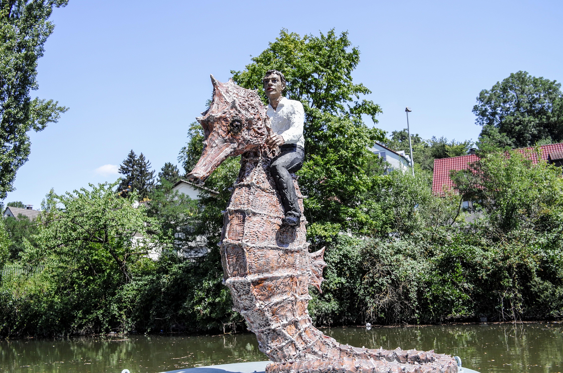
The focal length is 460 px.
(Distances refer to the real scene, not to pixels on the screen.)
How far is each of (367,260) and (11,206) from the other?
46148mm

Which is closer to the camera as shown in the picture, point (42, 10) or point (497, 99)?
point (42, 10)

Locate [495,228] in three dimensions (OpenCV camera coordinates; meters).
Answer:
(7.14, 1.39, 15.22)

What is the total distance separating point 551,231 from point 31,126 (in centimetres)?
1788

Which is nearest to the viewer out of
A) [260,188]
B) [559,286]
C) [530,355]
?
[260,188]

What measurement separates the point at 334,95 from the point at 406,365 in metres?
13.1

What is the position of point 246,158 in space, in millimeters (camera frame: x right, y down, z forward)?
(-378, -309, 4969)

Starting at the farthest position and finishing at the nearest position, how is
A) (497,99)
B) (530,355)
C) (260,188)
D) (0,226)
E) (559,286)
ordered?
1. (497,99)
2. (0,226)
3. (559,286)
4. (530,355)
5. (260,188)

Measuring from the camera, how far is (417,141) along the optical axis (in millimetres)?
54188

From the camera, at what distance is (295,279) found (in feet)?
15.9

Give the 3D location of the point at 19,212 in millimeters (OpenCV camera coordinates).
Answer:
(-26229, 2563, 45500)

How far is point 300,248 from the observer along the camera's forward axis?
16.2 feet

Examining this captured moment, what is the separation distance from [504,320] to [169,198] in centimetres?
1469

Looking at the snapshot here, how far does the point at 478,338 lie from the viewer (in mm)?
11383

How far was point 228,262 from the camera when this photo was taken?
4.64 meters

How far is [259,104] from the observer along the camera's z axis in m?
5.02

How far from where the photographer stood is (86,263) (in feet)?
53.8

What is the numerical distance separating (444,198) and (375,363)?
1533 cm

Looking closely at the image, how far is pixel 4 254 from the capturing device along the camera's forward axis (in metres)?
16.4

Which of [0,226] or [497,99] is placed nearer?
[0,226]

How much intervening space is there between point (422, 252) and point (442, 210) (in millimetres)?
3035

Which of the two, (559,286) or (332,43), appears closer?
(559,286)

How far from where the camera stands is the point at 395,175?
18391mm
